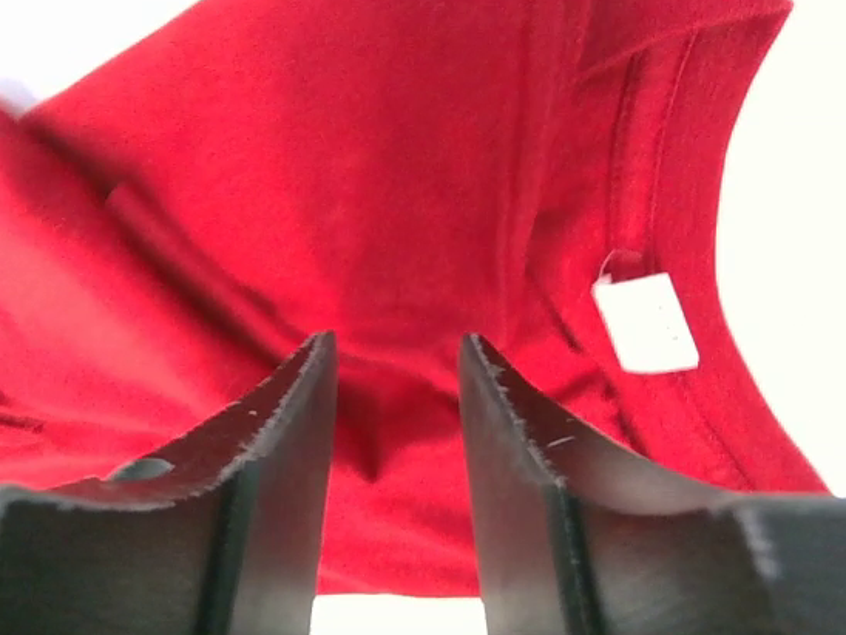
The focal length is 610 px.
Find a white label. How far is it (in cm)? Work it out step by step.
Position in the image: (641, 309)
Endpoints: (610, 337), (681, 310)
Apparent size = √((681 − 610)² + (337 − 310)²) = 76 px
Physical size ≈ 1.9 cm
Distance = focal length × physical size ÷ apparent size = 610 × 1.9 ÷ 76 = 15.2 cm
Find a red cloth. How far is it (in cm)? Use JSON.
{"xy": [405, 162], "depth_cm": 15.5}
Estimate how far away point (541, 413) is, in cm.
9.5
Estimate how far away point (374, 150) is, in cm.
15.5
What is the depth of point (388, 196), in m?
0.161
